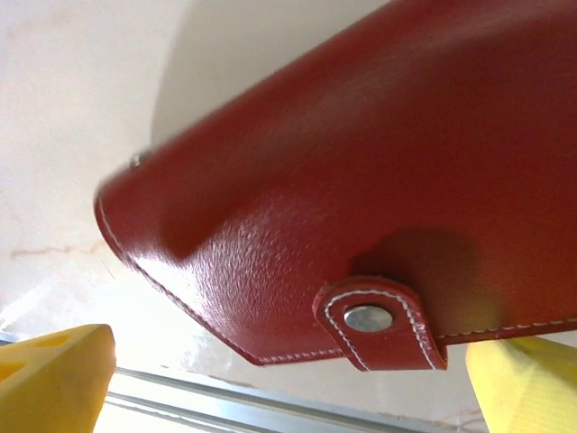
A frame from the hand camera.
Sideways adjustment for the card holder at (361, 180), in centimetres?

1 centimetre right

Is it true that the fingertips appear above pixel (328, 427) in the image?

yes

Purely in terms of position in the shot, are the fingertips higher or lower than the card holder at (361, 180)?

lower

